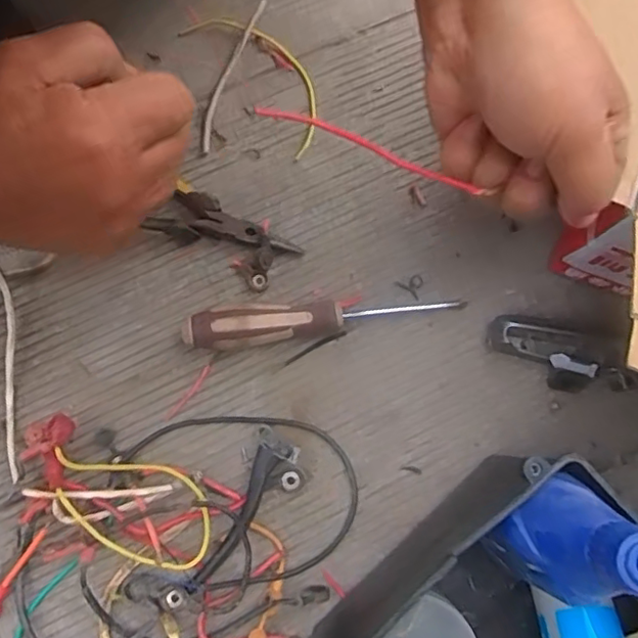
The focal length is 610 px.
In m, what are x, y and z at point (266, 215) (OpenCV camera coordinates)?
(-0.042, -0.082, 0.482)

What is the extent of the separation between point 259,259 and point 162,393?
4.89 inches

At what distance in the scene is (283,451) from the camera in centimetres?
43.6

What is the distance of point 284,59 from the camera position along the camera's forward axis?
1.650 feet

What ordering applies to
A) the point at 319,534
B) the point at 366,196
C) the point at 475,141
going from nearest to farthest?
the point at 475,141 < the point at 319,534 < the point at 366,196

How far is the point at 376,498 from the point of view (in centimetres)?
44.7

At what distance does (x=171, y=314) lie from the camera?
466mm

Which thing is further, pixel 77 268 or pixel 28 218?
pixel 77 268

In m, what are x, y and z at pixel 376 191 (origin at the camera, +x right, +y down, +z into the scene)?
(0.047, -0.103, 0.490)

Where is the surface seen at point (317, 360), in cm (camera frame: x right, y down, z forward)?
(-0.1, 3.2, 46.2)

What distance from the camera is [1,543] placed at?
1.403 feet

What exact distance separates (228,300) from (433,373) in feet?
0.55

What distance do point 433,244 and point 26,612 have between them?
39.7cm

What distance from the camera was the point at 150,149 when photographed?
256 mm

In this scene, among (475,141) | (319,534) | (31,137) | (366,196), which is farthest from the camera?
(366,196)

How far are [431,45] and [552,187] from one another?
0.263 ft

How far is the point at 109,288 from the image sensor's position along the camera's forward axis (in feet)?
1.53

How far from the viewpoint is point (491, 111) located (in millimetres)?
246

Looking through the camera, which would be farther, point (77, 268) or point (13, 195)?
point (77, 268)

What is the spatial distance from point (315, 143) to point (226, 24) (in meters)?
0.13

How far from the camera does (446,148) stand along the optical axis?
28.2 cm
